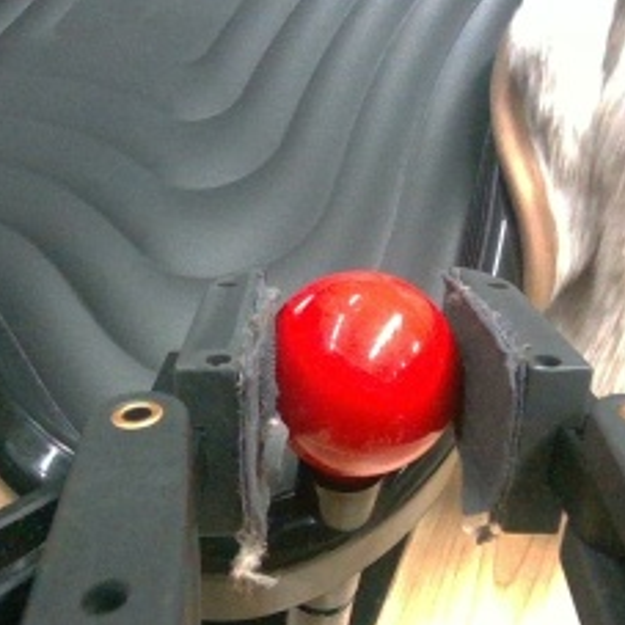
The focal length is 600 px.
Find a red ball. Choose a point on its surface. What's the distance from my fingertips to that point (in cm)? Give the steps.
Where the fingertips would meet: pixel (353, 311), depth ≈ 11.2 cm
Red ball: pixel (364, 375), depth ≈ 9.0 cm
Forward = object depth - fingertip depth = 9.0 - 11.2 = -2.2 cm
Right of the fingertips ≈ 0.0 cm
Down from the fingertips ≈ 0.9 cm
Straight-line distance = sqrt(forward^2 + right^2 + down^2) = sqrt((-2.2)^2 + 0.0^2 + 0.9^2) = 2.4 cm
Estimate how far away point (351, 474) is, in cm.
9.7
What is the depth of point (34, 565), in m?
0.063
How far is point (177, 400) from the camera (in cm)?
7.5
